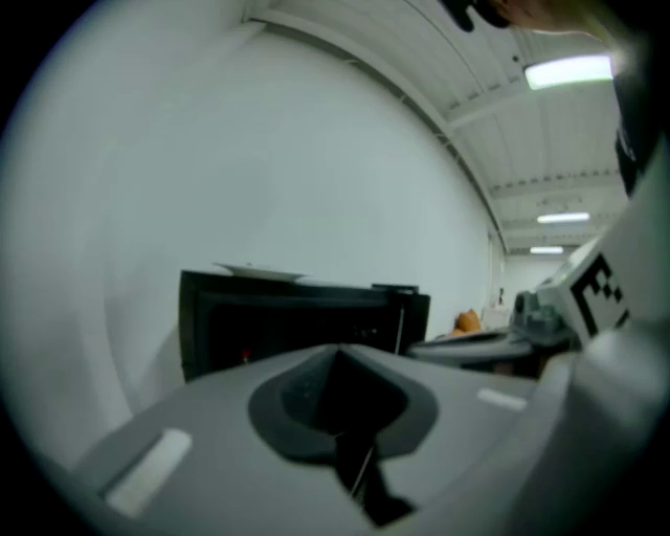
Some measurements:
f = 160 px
Quick one: how much further out is point (445, 229) than the dark fridge located at (303, 319)?
Options: 26.9 inches | 57.3 inches | 12.6 inches
26.9 inches
Camera distance of point (417, 132)?
Options: 40.5 inches | 23.6 inches | 13.7 inches
40.5 inches
what is distance of point (479, 249) to the camera
Options: 584.6 inches | 147.5 inches | 293.7 inches | 74.1 inches
74.1 inches
How much distance separates the camera from point (225, 218)?
Options: 7.7 inches | 1.6 inches | 3.5 inches | 16.9 inches
16.9 inches
how far the dark fridge located at (303, 319) from point (450, 243)
Options: 91.3 inches | 20.4 inches | 55.4 inches | 33.6 inches
55.4 inches
What's farther from the viewpoint: point (339, 237) or point (468, 317)?
Options: point (339, 237) | point (468, 317)
point (468, 317)
Along the viewing direction, how far away is point (450, 243)?
Options: 48.4 inches | 76.0 inches | 30.7 inches | 119.6 inches
48.4 inches
